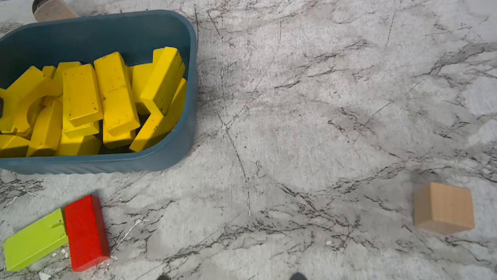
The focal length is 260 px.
**Question:** Would the horizontal pixel coordinate of the centre be smaller than that of the dark teal plastic tub near (39, 45)? Answer in JSON.
**Answer:** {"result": "no"}

**Question:** If the pale wood cube near (443, 208) is the target, which direction of camera turn would worsen the aim, right or left? Answer in JSON.
**Answer:** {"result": "left"}

**Question:** Printed on a clear overhead transparency and flipped over, which side of the pale wood cube near (443, 208) would the lime-green wooden block near (41, 237) show up on, right or left? Answer in JSON.
**Answer:** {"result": "right"}

**Question:** Between saying the lime-green wooden block near (41, 237) is on the photo's right and saying it is on the photo's left, which is the mistake, the first or the second? Answer in JSON.
**Answer:** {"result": "the first"}

**Question:** Sweeping your eyes across from the left edge, would the dark teal plastic tub near (39, 45) be seen before or after the midpoint? Answer in JSON.
**Answer:** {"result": "before"}

